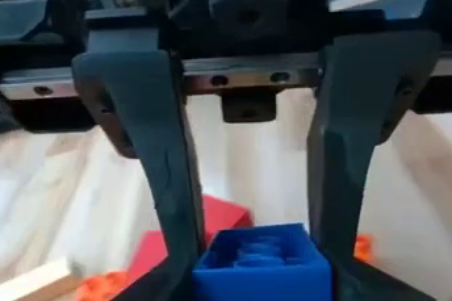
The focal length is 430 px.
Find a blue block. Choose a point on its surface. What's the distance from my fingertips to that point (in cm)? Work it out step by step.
Where the fingertips would meet: pixel (256, 271), depth ~ 11.0 cm
Blue block: pixel (260, 274), depth ~ 9.3 cm
Ahead = object depth - fingertip depth = 9.3 - 11.0 = -1.7 cm
Right of the fingertips ~ 0.0 cm
Down from the fingertips ~ -0.2 cm
Straight-line distance = sqrt(ahead**2 + right**2 + down**2) = sqrt((-1.7)**2 + 0.0**2 + (-0.2)**2) = 1.7 cm
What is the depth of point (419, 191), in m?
0.292
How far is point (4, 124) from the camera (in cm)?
59.0
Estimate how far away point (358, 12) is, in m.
0.131
